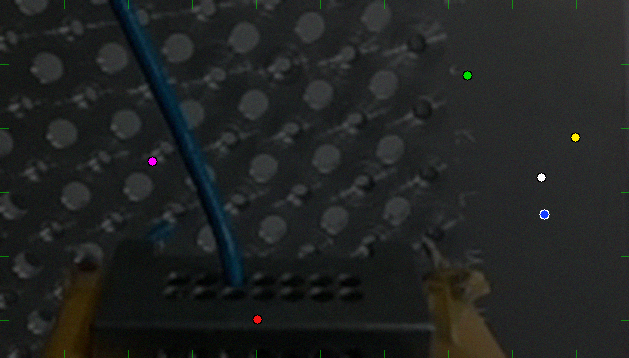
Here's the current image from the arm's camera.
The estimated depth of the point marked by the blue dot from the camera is 330 millimeters.
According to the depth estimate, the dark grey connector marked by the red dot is 119 millimeters from the camera.
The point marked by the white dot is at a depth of 327 millimeters.
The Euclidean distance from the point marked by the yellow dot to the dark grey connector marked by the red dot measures 228 millimeters.
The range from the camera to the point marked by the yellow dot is 324 millimeters.
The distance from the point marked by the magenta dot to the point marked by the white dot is 133 millimeters.
